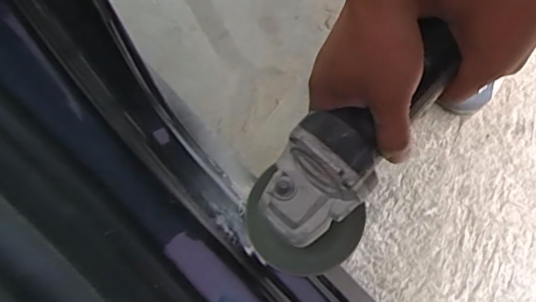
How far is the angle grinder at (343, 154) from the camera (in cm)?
37.2
